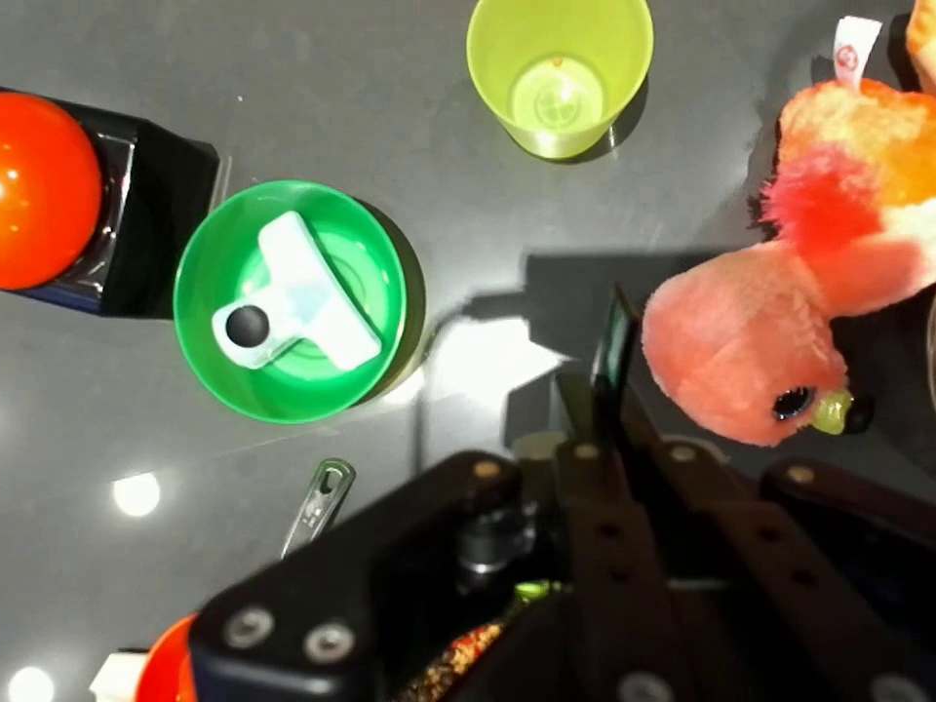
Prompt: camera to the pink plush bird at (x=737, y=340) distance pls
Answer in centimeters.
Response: about 30.3 centimeters

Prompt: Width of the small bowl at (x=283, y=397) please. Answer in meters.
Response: about 0.129 meters

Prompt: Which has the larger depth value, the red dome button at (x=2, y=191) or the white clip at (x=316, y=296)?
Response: the white clip

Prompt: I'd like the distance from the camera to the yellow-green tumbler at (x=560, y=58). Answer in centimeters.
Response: about 37.7 centimeters

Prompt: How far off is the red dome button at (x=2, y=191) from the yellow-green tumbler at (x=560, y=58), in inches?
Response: about 10.6 inches

